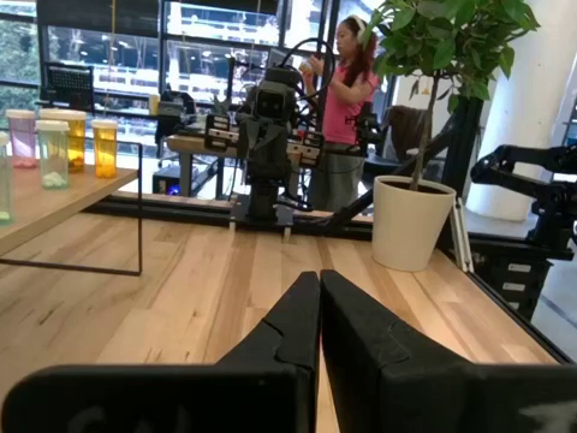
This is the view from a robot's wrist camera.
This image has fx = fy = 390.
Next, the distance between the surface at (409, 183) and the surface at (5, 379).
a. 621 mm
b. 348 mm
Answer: a
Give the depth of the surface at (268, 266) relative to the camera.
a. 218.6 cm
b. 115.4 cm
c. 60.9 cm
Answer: c
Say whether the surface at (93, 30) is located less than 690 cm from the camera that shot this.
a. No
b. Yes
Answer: b
